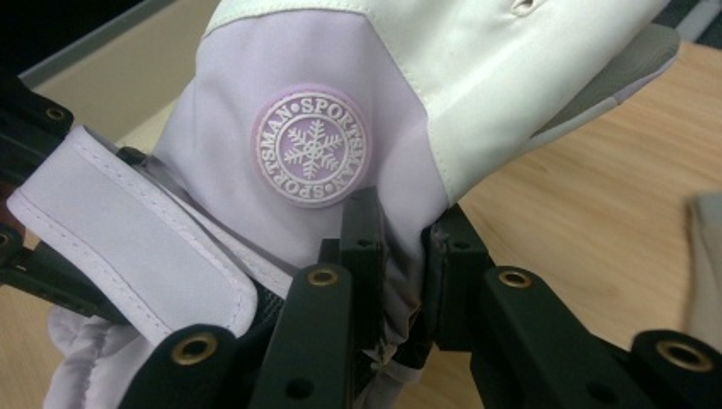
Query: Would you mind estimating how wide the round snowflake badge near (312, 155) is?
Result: 3 centimeters.
